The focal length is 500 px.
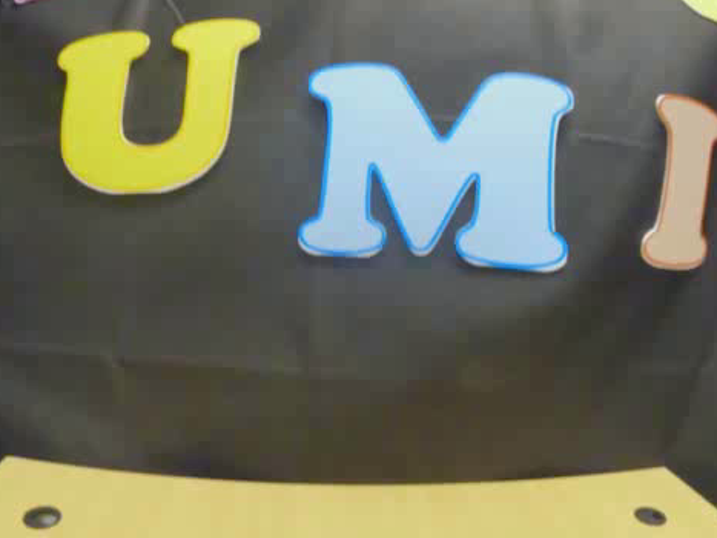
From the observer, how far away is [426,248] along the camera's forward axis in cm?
74.3

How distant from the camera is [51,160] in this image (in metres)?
0.754

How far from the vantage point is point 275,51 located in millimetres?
747

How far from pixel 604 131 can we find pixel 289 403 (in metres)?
0.741

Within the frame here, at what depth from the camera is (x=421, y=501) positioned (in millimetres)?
611

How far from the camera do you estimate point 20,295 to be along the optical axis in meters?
0.741

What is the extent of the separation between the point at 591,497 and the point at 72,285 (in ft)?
3.071

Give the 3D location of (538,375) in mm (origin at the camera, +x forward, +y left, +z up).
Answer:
(744, -294, -189)

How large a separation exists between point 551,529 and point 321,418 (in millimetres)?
403

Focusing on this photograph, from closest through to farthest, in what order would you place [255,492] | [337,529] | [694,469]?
1. [337,529]
2. [255,492]
3. [694,469]

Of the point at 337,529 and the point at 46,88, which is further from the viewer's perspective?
the point at 46,88

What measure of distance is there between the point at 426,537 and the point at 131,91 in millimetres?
910

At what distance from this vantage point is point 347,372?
745 millimetres

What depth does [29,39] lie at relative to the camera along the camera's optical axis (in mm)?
750

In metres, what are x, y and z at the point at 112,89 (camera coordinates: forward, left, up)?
(0.747, 0.426, 0.380)

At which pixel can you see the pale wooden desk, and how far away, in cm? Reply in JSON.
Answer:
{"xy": [358, 528], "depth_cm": 54.3}

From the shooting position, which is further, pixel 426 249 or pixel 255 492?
pixel 426 249

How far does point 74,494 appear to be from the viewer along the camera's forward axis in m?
0.544
